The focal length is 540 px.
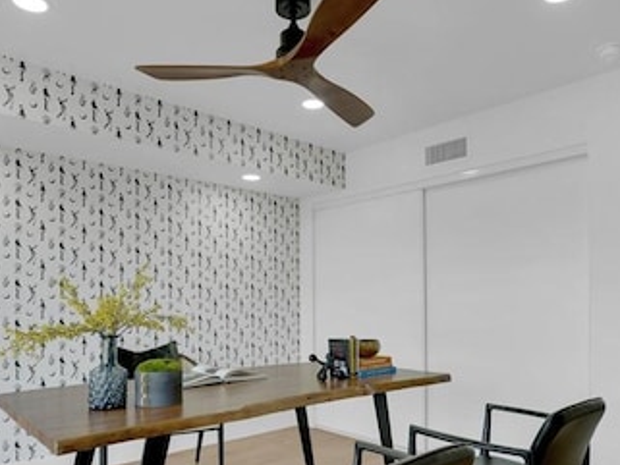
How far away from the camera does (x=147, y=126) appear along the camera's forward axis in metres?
3.51

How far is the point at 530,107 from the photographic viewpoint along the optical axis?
3.45 metres

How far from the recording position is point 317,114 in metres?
3.80

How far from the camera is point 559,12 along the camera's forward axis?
253cm

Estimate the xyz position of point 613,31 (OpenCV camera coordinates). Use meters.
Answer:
(1.45, -0.94, 2.67)

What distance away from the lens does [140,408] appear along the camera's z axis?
1.86 m

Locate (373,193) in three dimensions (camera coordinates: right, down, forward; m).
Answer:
(0.53, -0.29, 4.46)

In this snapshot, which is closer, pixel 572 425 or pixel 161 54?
pixel 572 425

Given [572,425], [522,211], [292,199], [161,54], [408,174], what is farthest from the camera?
[292,199]

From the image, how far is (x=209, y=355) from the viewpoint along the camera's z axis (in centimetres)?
429

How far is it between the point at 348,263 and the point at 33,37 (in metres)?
2.79

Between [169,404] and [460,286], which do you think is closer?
[169,404]

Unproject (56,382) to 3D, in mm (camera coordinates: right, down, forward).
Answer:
(-1675, 1014, 3510)

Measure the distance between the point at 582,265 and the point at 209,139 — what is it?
8.35 ft

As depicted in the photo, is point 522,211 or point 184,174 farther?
point 184,174

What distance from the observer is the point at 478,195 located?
149 inches

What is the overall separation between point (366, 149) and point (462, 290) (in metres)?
1.47

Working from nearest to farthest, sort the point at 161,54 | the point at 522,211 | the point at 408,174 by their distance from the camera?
the point at 161,54
the point at 522,211
the point at 408,174

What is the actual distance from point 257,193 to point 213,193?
1.52 feet

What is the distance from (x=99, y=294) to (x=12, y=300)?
54 cm

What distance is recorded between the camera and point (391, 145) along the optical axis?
4360 mm

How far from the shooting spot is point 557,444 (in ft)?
5.27

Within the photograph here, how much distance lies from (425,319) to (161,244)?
2090mm
